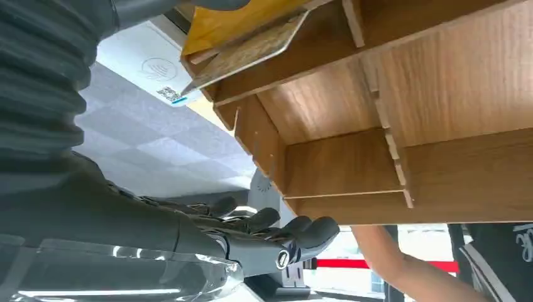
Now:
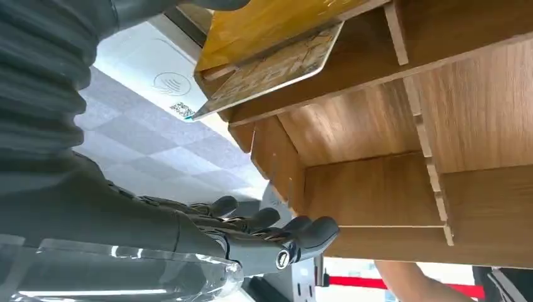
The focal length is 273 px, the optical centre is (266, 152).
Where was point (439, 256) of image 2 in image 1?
[403, 218]
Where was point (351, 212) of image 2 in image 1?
[326, 183]
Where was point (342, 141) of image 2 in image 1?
[318, 120]
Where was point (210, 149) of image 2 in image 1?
[197, 139]
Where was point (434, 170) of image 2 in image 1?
[392, 139]
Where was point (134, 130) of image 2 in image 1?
[119, 121]
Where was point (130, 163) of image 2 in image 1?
[116, 155]
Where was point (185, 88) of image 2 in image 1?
[171, 73]
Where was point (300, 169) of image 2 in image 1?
[281, 147]
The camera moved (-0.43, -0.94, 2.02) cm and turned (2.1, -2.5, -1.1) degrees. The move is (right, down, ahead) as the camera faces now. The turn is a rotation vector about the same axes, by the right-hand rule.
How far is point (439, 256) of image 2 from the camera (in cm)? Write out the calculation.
Same point in image 1: (403, 218)
Lens distortion: small
Without the rotation = (403, 218) rotated by (-2.1, 2.5, 1.1) degrees = (418, 233)
Parallax in y = 233 − 256 = -23 px
Pixels from centre = 233 − 152 = 81 px
Depth = (focal length × move down − pixels from centre × move ahead) / parallax = (273 × (-0.94) − 81 × 2.02) / (-23) = (-256.62 − 163.62) / (-23) = -420.24 / (-23) = 18.3 cm
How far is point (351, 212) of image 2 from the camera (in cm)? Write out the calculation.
Same point in image 1: (326, 183)
Lens distortion: small
Without the rotation = (326, 183) rotated by (-2.1, 2.5, 1.1) degrees = (338, 195)
Parallax in y = 195 − 212 = -17 px
Pixels from centre = 195 − 152 = 43 px
Depth = (focal length × move down − pixels from centre × move ahead) / parallax = (273 × (-0.94) − 43 × 2.02) / (-17) = (-256.62 − 86.86) / (-17) = -343.48 / (-17) = 20.2 cm
